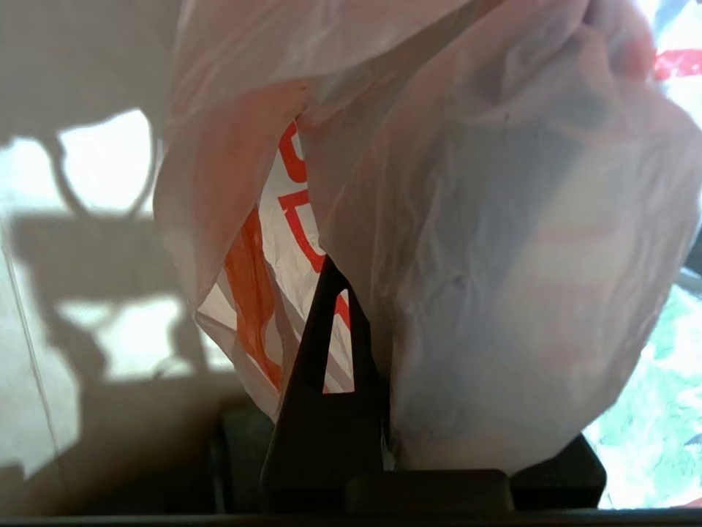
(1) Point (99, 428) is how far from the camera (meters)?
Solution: 0.504 meters
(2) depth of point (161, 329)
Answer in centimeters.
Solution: 47.0 centimeters
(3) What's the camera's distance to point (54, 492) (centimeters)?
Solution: 52.8 centimeters
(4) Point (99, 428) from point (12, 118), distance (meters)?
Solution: 0.329 meters
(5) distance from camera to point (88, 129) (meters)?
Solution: 0.359 meters
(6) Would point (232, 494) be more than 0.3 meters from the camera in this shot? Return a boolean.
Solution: True
